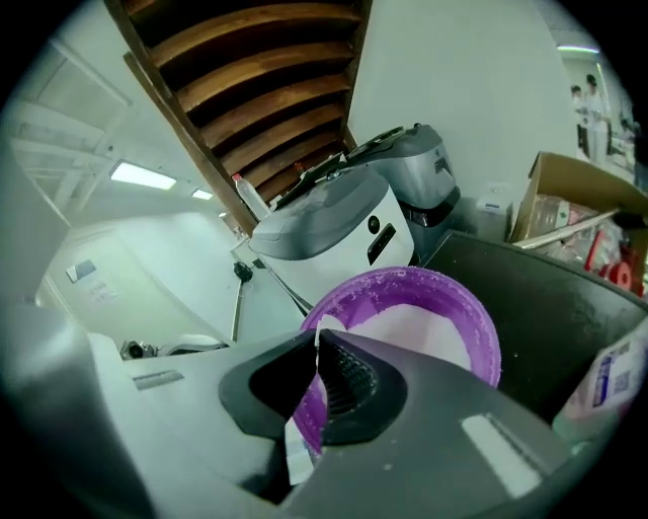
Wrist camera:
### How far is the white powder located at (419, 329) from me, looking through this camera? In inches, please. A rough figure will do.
~6 in

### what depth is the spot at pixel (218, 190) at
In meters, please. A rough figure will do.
~1.12 m

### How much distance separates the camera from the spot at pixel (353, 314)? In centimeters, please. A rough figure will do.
~19 cm

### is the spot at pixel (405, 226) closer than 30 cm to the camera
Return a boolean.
false

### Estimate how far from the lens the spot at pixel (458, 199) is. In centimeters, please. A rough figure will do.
~76 cm

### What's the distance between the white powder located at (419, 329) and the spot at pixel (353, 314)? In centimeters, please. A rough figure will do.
~8 cm

